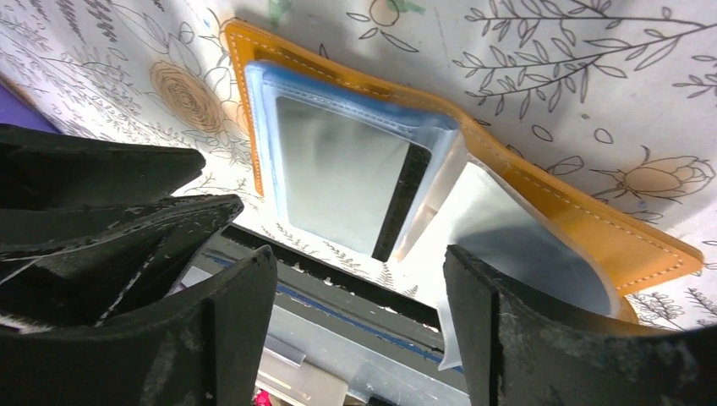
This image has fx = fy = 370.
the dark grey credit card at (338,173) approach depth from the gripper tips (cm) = 1.7
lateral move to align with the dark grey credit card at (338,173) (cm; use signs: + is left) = +0.8
